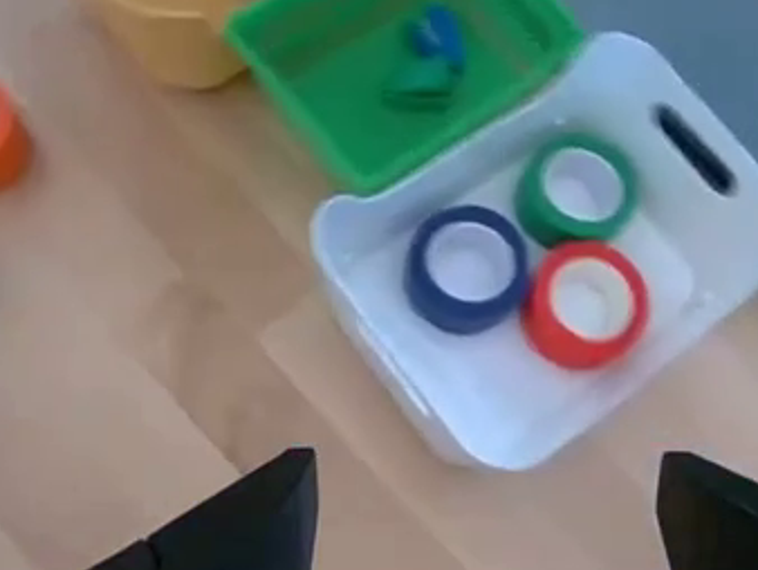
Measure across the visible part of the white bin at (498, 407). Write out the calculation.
Real size ≈ 15.0 cm
Opposite edges: (472, 138), (649, 378)
Size in pixels = √((649 − 472)² + (378 − 138)²) = 298 px
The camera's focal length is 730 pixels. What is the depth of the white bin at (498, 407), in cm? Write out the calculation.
Distance = focal length × real size / size in pixels = 730 × 15.0 / 298 = 36.7 cm
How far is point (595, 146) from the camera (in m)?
0.389
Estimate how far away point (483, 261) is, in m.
0.368
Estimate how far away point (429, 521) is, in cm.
35.2
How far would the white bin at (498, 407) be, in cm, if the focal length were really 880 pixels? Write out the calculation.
Distance = focal length × real size / size in pixels = 880 × 15.0 / 298 = 44.3 cm
